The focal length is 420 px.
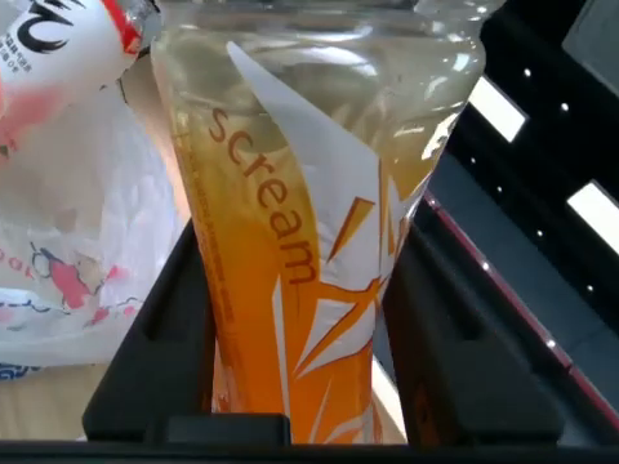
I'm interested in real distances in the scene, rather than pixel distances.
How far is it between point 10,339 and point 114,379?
0.183 meters

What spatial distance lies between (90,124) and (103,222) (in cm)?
9.2

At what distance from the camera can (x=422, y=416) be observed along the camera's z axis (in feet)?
0.273

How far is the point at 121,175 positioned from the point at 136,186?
17 millimetres

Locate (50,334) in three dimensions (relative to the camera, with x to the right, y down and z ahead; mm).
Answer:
(-144, 58, 222)

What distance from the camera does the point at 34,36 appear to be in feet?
0.827

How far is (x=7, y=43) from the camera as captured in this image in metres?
0.254

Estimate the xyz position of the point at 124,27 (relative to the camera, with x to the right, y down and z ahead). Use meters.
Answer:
(-0.125, -0.138, 0.272)

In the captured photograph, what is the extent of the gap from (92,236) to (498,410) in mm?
396

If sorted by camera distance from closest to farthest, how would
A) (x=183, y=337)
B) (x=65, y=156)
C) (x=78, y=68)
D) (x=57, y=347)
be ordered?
(x=183, y=337)
(x=57, y=347)
(x=78, y=68)
(x=65, y=156)

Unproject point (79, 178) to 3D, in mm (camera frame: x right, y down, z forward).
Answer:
(-220, -51, 382)

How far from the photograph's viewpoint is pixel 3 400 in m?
0.223

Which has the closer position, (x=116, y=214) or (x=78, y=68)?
(x=78, y=68)

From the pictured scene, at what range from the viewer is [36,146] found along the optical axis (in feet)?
1.115

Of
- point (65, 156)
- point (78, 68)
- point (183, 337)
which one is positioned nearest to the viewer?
point (183, 337)

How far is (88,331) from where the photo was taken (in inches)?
9.79

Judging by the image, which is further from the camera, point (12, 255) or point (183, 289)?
point (12, 255)

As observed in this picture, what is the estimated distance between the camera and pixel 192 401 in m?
0.067

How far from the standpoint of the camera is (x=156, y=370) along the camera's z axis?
2.80 inches

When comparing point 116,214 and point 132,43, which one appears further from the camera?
point 116,214

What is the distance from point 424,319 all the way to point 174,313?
5.1 cm

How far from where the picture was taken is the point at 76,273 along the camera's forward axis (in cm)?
35.8

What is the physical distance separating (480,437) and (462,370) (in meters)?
0.012
